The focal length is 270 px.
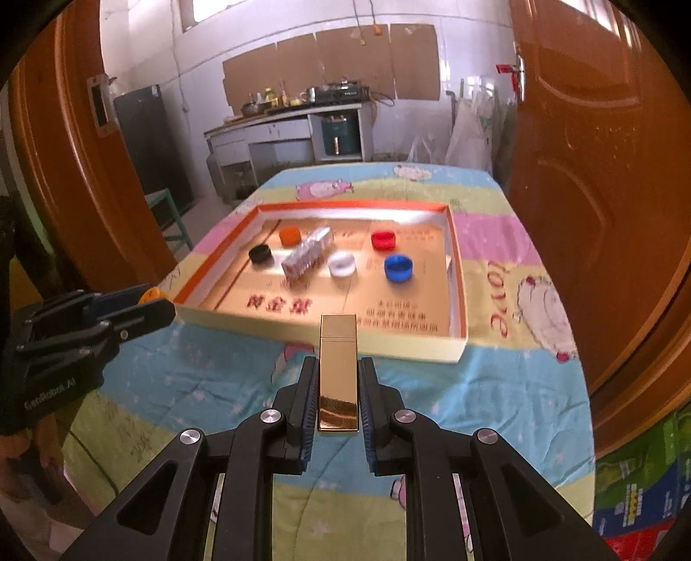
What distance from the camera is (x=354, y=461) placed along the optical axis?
6.27 inches

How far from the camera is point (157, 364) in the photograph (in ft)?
0.772

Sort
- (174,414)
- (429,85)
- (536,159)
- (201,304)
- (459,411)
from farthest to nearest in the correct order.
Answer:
(429,85) > (536,159) > (201,304) > (174,414) > (459,411)

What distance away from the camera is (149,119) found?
1.629m

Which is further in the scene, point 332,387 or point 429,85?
point 429,85

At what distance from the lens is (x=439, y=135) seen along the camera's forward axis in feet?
5.390

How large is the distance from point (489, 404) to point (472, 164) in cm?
139.6

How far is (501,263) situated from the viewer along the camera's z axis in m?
0.286

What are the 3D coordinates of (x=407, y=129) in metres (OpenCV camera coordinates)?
(0.507, -1.254, 1.683)

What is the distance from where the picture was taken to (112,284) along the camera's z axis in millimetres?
268

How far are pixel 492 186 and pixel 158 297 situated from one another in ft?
1.931

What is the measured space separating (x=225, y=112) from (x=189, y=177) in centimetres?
90.6

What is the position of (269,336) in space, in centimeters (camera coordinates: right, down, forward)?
(-6.7, 3.9, 24.3)

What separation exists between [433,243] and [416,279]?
0.233ft

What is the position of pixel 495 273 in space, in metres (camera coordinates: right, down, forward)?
(0.181, -0.026, 0.275)

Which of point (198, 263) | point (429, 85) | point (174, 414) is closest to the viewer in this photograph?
point (174, 414)

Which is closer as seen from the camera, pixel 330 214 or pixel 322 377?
pixel 322 377

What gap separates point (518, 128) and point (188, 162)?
296.9 cm

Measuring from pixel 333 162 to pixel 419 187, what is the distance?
1.421 metres

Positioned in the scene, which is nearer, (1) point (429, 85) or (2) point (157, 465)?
(2) point (157, 465)

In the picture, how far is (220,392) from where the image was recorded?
210 millimetres

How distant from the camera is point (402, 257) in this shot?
0.280m

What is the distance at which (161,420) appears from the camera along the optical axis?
0.622 ft
